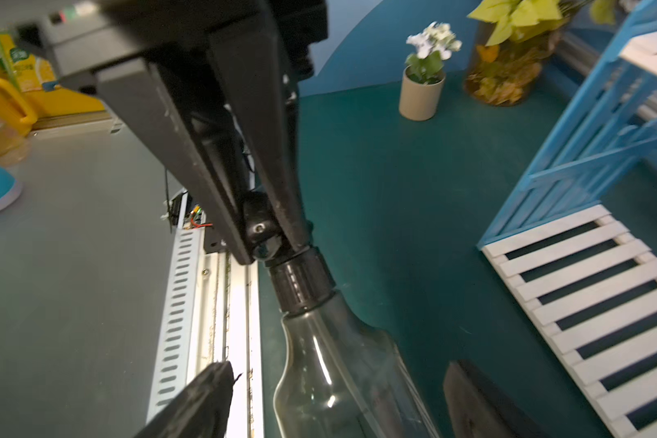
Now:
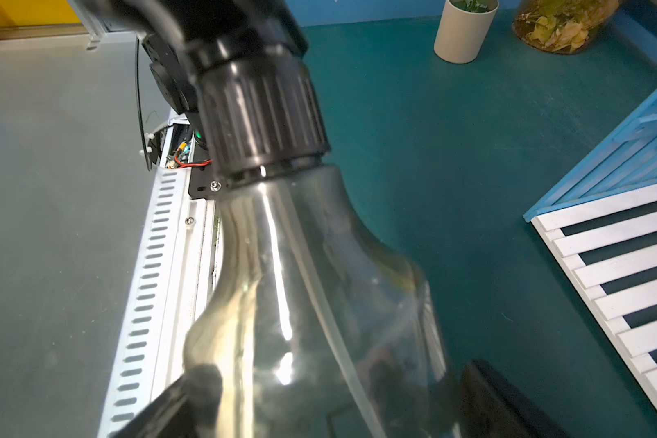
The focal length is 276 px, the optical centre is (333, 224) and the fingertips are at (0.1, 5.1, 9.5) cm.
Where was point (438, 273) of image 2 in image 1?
[410, 298]
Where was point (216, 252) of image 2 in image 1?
[227, 296]
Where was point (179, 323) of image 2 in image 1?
[201, 356]
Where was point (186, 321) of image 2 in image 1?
[208, 355]
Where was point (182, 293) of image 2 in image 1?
[203, 333]
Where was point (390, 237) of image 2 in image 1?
[371, 272]
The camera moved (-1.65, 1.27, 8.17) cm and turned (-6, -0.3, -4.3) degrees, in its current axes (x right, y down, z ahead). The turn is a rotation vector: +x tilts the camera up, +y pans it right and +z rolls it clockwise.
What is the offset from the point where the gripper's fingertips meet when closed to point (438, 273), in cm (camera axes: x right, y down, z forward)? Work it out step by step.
Same point in image 1: (410, 298)
Lens distortion: small
Without the rotation = (410, 298) rotated by (6, 0.3, 4.3) degrees = (405, 273)
Parallax in x = 405 − 438 = -33 px
Pixels from centre = 405 − 333 = 72 px
Depth = (focal length × move right − pixels from centre × move ahead) / parallax = (276 × (-1.65) − 72 × 8.17) / (-33) = (-455.4 − 588.24) / (-33) = -1043.64 / (-33) = 31.6 cm
Right of the camera ≈ 12.0 cm
Down from the camera ≈ 5.2 cm
Offset = (right, down, depth) − fingertips = (12.0, 5.2, 31.6) − (0.1, 5.1, 9.5) = (11.9, 0.1, 22.1) cm
Would the fingertips close on that exact spot? no
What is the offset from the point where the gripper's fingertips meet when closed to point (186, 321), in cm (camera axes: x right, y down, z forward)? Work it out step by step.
Same point in image 1: (208, 355)
Lens distortion: small
Without the rotation = (208, 355) rotated by (6, 0.3, 4.3) degrees = (207, 312)
Parallax in x = 207 − 186 = 21 px
Pixels from centre = 207 − 333 = -126 px
Depth = (focal length × move right − pixels from centre × move ahead) / parallax = (276 × (-1.65) − (-126) × 8.17) / 21 = (-455.4 − (-1029.42)) / 21 = 574.02 / 21 = 27.3 cm
Right of the camera ≈ -14.5 cm
Down from the camera ≈ 9.0 cm
Offset = (right, down, depth) − fingertips = (-14.5, 9.0, 27.3) − (0.1, 5.1, 9.5) = (-14.6, 3.9, 17.8) cm
Would the fingertips close on that exact spot? no
